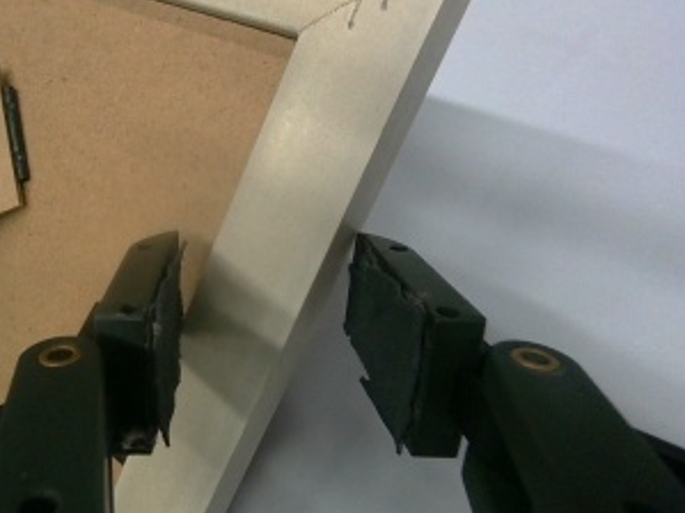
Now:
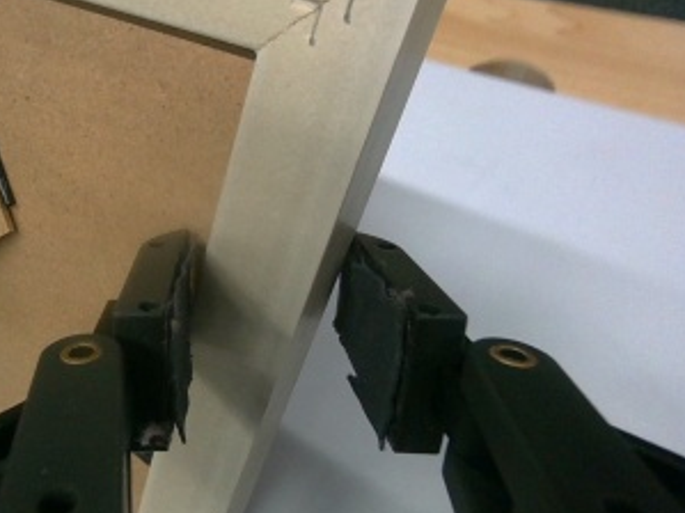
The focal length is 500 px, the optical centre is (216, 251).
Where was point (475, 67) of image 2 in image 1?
out of view
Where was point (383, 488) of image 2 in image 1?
hidden
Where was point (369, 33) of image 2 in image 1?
moved
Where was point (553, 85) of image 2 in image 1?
out of view
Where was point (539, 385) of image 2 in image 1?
on the gripper
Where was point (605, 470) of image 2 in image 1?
on the gripper
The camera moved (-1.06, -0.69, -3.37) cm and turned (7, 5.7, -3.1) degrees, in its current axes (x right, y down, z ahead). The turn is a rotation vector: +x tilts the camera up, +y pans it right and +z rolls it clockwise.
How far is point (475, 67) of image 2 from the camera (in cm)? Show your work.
In image 1: out of view, so can't triangulate
Estimated depth ≈ 29.4 cm
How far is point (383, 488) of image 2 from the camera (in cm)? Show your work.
In image 1: hidden, so can't triangulate
Estimated depth ≈ 17.3 cm
